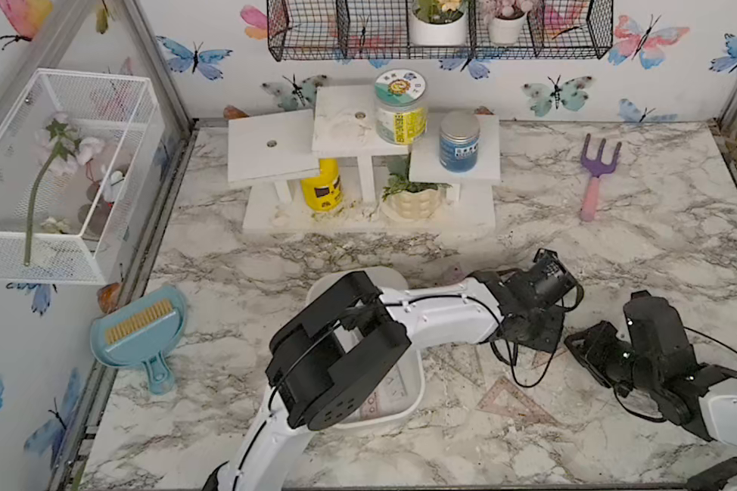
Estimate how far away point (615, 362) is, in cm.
78.1
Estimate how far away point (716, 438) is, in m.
0.619
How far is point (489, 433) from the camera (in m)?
0.836
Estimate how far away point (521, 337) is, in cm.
80.3
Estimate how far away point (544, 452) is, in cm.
82.2
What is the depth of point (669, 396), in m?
0.667
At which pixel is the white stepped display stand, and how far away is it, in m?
(324, 165), 0.979 m
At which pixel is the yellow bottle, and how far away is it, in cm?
(323, 191), 102.5 cm
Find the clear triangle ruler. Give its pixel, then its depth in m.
(466, 358), 0.908 m
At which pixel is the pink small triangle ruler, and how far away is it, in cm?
(535, 411), 85.6 cm
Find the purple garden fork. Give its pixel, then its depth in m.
(598, 166), 1.164 m
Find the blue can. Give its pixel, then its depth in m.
(459, 130), 0.898 m
